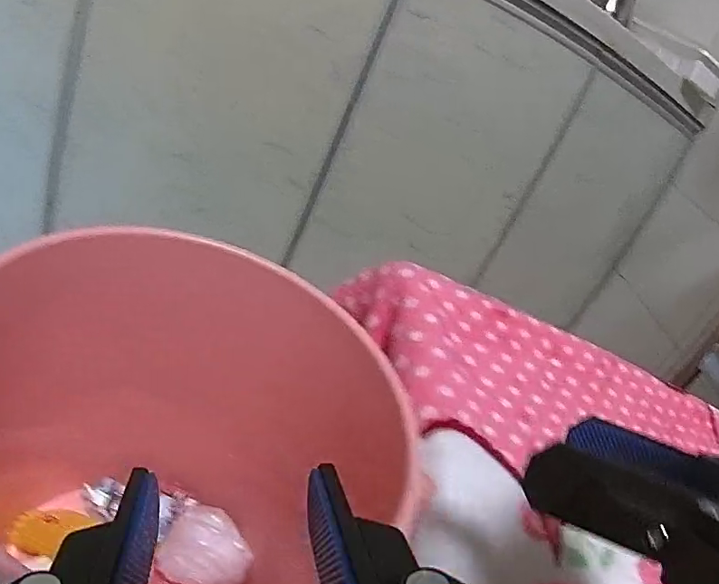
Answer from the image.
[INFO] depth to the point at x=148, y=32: 0.624 metres.
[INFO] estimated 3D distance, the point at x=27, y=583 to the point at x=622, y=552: 0.305 metres.
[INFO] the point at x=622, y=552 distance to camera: 0.268 metres.
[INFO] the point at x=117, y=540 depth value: 0.084 metres.
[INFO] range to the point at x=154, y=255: 0.292 metres.
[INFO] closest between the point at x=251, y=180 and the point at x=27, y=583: The point at x=27, y=583.
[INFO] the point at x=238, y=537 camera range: 0.345 metres.
